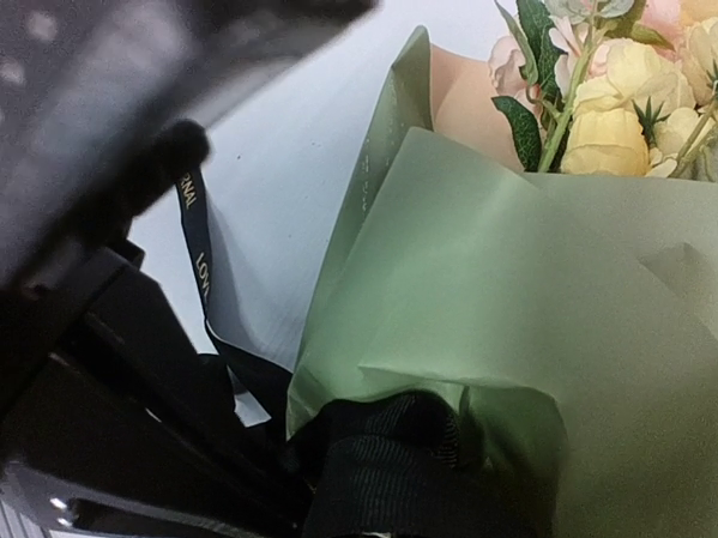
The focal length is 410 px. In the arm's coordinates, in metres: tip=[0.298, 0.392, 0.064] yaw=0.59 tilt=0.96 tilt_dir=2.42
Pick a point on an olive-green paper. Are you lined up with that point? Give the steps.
Olive-green paper: pixel (486, 286)
Where the gripper would land if it went straight down: (383, 494)
Gap right in the image ≈ 0.031 m
Gap up in the image ≈ 0.036 m
Image right, in the arm's axes = (cos(yaw), sin(yaw)) = (cos(0.59), sin(0.59)) = (0.831, 0.556)
Image up, in the arm's axes = (-sin(yaw), cos(yaw)) = (-0.556, 0.831)
Move = gap right × image right + gap up × image up = 0.031 × (0.831, 0.556) + 0.036 × (-0.556, 0.831) = (0.006, 0.047) m
New position = tip + move = (0.298, 0.392) + (0.006, 0.047) = (0.304, 0.439) m
Distance to move = √(0.006² + 0.047²) = 0.047 m
Lined up (within 0.02 m)? 0.047 ≥ 0.02, so no
